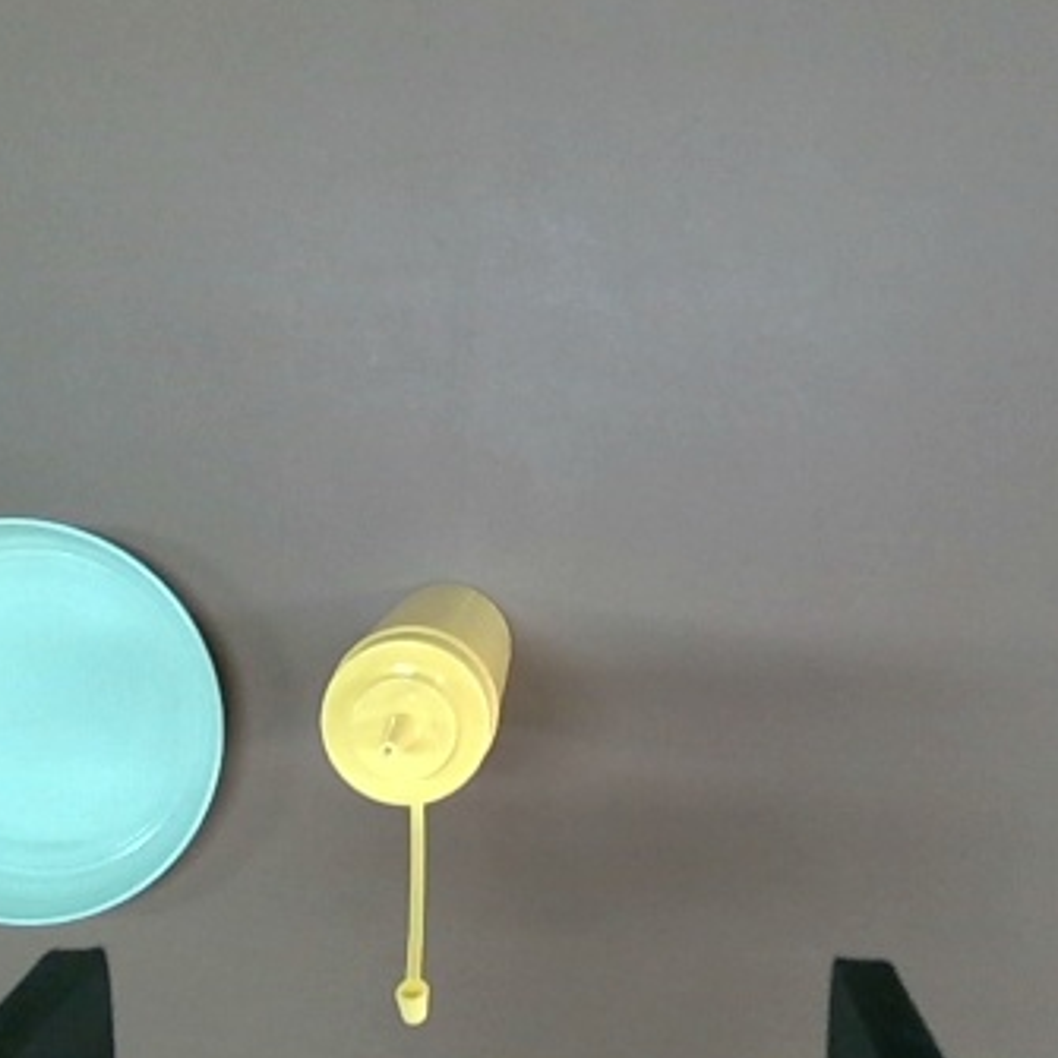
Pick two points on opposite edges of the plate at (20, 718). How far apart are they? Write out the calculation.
Actual size ≈ 19.7 cm
Edges: (18, 519), (18, 923)
Size in pixels = 923 − 519 = 404 px
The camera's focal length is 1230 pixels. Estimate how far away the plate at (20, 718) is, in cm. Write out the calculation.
Distance from the camera = focal length × actual size ÷ size in pixels = 1230 × 19.7 ÷ 404 = 60.0 cm
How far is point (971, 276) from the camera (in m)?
0.582
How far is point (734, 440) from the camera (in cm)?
59.0
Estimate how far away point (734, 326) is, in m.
0.586
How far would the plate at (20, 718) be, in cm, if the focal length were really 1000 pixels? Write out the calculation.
Distance from the camera = focal length × actual size ÷ size in pixels = 1000 × 19.7 ÷ 404 = 48.8 cm
